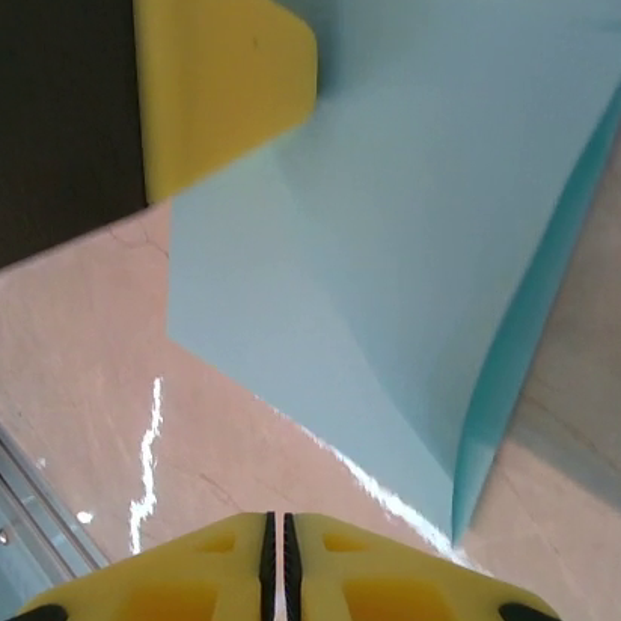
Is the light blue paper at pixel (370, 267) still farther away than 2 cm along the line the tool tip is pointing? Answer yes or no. yes
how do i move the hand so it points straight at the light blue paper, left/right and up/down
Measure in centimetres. right: 1.8 cm and up: 3.1 cm
